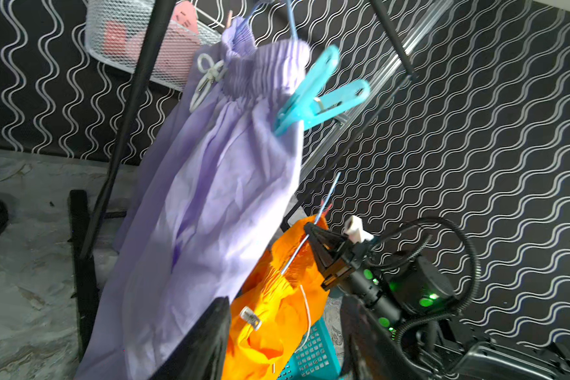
**Question:** Do you need to move left to be aligned with the light blue clothespin? Return a boolean.
**Answer:** False

**Question:** How far off is the light blue clothespin from whoever took this picture in centimeters?
**Answer:** About 11.4 centimeters.

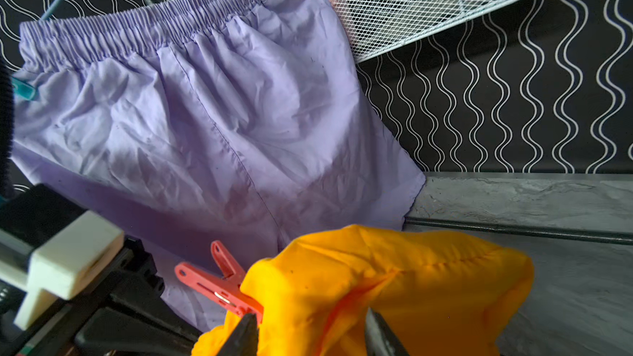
**Question:** Do you need to move left to be aligned with the red clothespin near (219, 289)? Return a boolean.
**Answer:** True

**Question:** How far off is the red clothespin near (219, 289) from whoever took this picture in centimeters?
**Answer:** About 14.2 centimeters.

